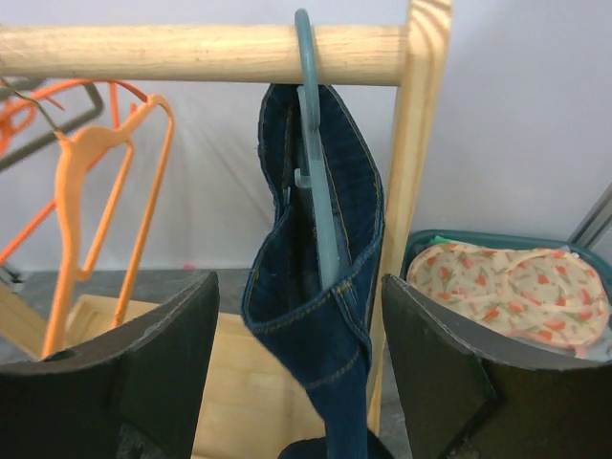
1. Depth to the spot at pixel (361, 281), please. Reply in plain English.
From the lens, the spot at pixel (361, 281) is about 0.189 m away.
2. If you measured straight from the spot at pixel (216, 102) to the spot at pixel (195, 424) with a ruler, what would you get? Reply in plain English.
The spot at pixel (195, 424) lies at a distance from the spot at pixel (216, 102) of about 0.487 m.
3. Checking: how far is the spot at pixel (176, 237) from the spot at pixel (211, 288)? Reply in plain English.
From the spot at pixel (176, 237) to the spot at pixel (211, 288) it is 0.652 m.
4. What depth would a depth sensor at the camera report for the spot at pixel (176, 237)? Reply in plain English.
The spot at pixel (176, 237) is at a depth of 0.748 m.
